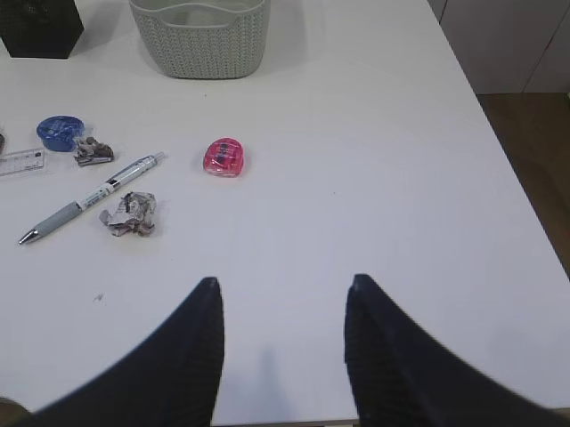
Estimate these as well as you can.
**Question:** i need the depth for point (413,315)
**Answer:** roughly 34.7 cm

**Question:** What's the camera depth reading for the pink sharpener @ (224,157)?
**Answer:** roughly 43.0 cm

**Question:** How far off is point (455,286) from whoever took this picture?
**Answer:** roughly 36.3 cm

